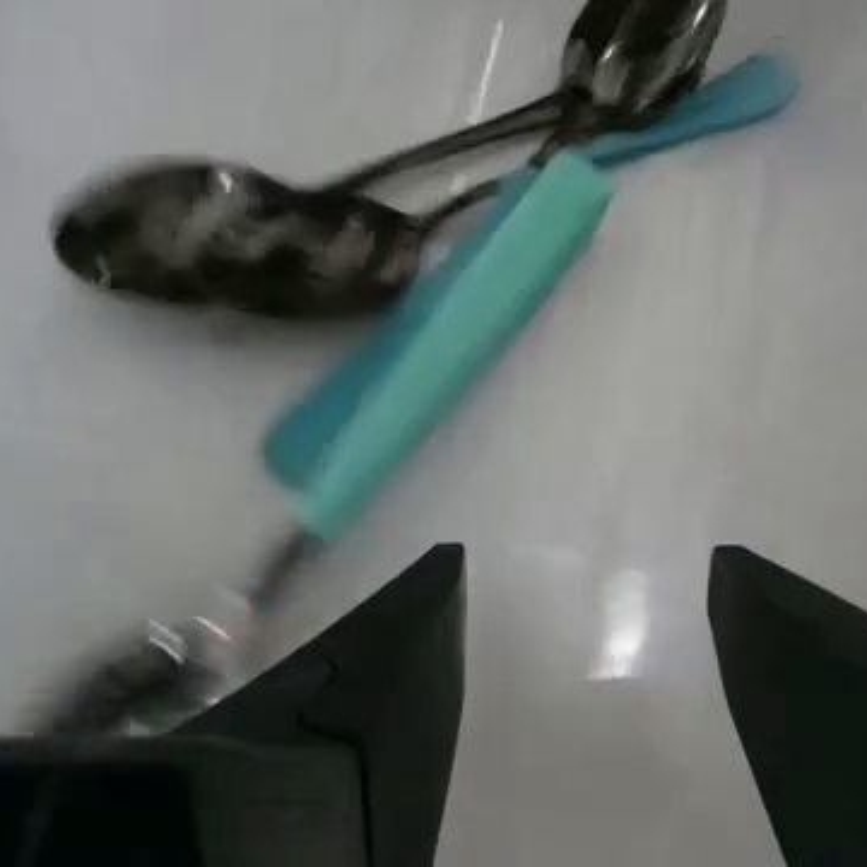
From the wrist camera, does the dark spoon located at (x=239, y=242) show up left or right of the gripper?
Left
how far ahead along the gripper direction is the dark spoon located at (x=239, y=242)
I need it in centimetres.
7.5 centimetres
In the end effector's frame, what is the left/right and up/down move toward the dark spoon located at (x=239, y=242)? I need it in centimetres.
Left 7.1 centimetres / up 3.8 centimetres
